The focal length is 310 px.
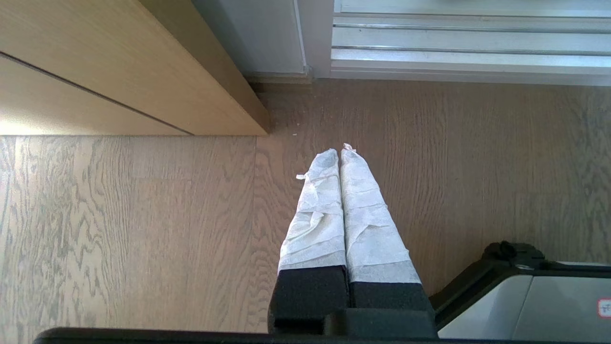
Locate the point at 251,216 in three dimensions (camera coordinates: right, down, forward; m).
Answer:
(-0.111, 0.081, 0.633)

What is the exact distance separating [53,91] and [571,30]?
0.812 meters

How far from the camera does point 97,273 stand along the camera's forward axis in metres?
0.643

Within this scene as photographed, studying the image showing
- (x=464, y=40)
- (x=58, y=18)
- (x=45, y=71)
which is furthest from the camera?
(x=464, y=40)

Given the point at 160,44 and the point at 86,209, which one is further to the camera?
the point at 86,209

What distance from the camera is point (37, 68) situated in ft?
0.935

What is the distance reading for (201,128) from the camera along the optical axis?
0.555 metres

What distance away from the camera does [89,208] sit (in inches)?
25.44

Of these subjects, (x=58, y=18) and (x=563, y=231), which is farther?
(x=563, y=231)

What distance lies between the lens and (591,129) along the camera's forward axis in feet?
2.024

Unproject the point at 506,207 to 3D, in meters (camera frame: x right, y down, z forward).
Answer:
(0.400, 0.063, 0.618)

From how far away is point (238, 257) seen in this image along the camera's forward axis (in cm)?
63.0

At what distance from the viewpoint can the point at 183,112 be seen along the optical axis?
441 mm

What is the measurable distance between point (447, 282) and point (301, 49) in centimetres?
51.8

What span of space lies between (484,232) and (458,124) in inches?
8.76

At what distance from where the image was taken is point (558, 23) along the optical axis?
0.559 metres

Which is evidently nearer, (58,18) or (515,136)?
(58,18)

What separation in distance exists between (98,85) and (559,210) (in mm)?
796

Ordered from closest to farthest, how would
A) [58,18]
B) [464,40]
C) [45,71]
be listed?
1. [58,18]
2. [45,71]
3. [464,40]

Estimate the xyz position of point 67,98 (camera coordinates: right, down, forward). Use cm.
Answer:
(-29.3, -9.5, 37.9)

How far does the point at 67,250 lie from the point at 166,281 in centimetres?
22.3

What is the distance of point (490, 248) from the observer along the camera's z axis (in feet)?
1.923

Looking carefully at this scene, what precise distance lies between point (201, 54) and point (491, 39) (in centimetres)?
53.5
